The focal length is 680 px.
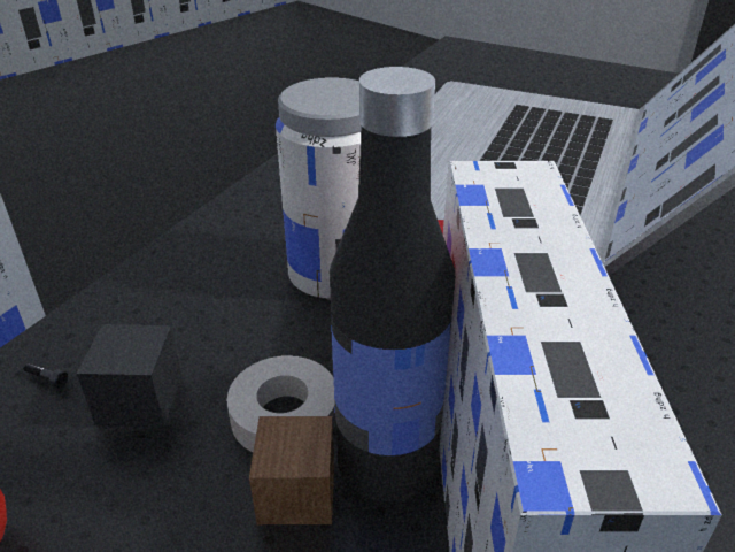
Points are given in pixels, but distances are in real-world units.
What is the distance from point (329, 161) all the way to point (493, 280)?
0.20 meters

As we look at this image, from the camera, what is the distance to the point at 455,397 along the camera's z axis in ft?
1.09

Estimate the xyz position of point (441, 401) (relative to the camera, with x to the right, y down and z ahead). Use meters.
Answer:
(0.039, 0.066, 0.358)

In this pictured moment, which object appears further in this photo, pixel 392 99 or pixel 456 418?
pixel 456 418

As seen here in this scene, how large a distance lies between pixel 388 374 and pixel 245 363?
0.18 meters

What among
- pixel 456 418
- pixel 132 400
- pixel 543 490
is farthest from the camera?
pixel 132 400

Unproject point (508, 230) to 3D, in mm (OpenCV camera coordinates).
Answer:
(63, -20, 306)

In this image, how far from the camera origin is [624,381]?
23.1 centimetres

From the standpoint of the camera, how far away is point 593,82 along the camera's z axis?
894mm

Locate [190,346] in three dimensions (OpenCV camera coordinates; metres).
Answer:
(-0.126, 0.050, 0.484)

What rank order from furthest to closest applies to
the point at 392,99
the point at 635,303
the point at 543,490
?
the point at 635,303 → the point at 392,99 → the point at 543,490

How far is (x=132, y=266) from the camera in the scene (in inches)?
22.15

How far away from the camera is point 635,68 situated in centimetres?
93.6

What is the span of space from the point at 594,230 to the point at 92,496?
1.427 feet

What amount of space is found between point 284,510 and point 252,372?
102 millimetres

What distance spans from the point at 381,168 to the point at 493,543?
0.15 metres

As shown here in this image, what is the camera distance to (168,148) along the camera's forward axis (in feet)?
9.10

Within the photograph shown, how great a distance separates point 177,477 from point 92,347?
0.10 meters

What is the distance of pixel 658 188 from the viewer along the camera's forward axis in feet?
1.80

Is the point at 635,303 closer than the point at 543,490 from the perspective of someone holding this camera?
No

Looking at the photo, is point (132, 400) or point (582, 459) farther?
point (132, 400)

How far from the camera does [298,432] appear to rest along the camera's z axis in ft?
1.21

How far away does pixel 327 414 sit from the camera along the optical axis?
408 millimetres
